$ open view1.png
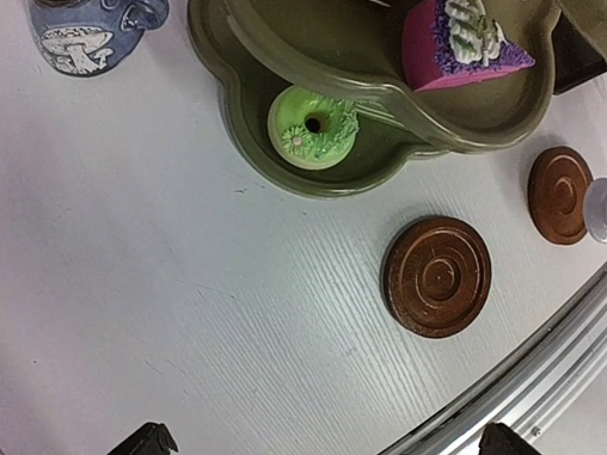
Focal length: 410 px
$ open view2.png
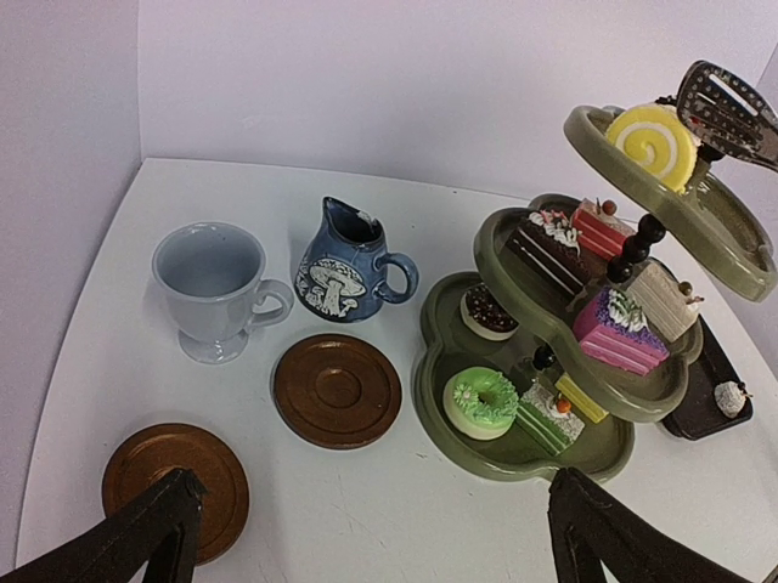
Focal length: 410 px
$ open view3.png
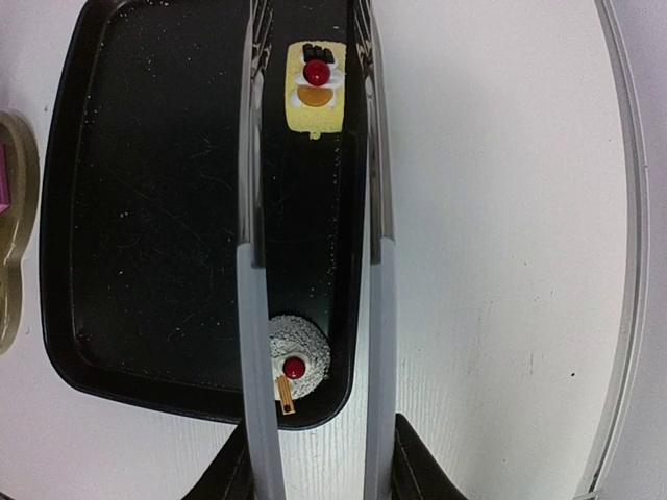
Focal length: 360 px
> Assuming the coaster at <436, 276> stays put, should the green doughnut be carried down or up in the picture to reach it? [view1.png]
Down
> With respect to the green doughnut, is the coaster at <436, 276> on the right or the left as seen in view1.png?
Right
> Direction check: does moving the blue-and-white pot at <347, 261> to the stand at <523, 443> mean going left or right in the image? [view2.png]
Right
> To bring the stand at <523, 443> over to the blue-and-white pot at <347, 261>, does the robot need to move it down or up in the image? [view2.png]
Up
